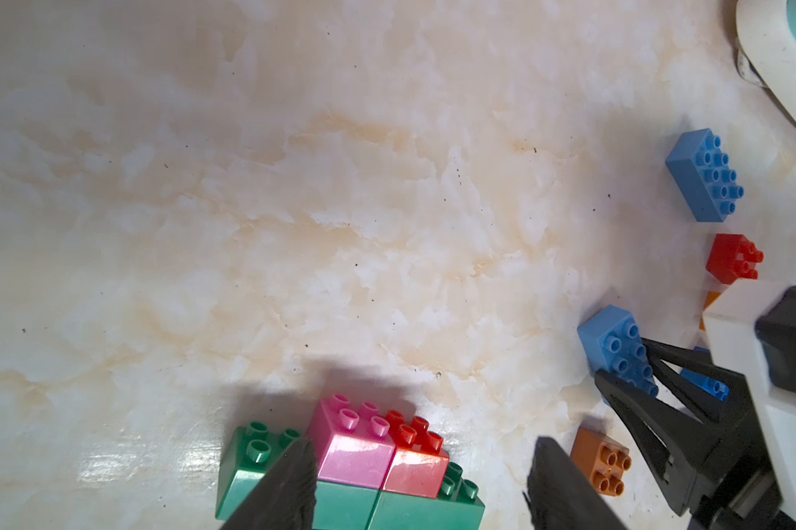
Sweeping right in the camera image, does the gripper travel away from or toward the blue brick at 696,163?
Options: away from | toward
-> toward
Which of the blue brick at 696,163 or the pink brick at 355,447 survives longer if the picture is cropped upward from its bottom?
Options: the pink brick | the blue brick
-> the blue brick
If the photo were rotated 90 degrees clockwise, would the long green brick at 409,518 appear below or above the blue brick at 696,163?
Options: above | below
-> above
